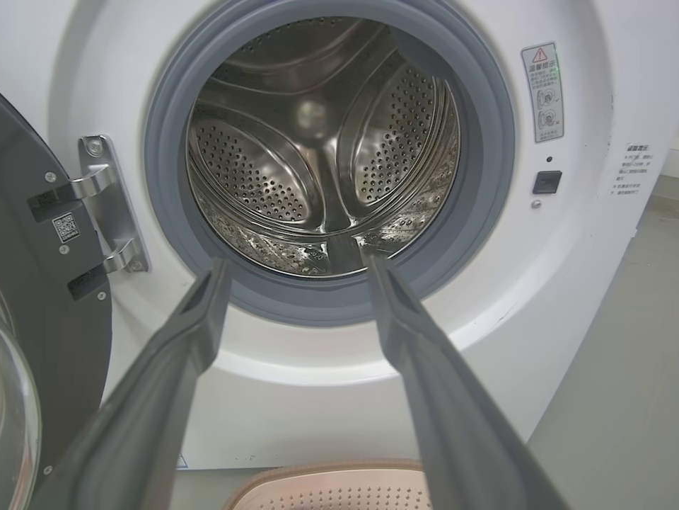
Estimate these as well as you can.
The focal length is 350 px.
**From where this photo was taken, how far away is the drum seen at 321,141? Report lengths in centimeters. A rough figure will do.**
About 69cm

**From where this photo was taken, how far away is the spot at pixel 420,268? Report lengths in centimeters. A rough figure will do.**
About 41cm

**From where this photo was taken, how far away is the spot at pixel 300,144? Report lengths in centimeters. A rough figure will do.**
About 69cm

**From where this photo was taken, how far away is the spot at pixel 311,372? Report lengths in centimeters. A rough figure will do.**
About 45cm

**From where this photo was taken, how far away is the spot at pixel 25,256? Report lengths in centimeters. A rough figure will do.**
About 23cm

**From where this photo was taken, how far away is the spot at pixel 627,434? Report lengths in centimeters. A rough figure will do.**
About 64cm

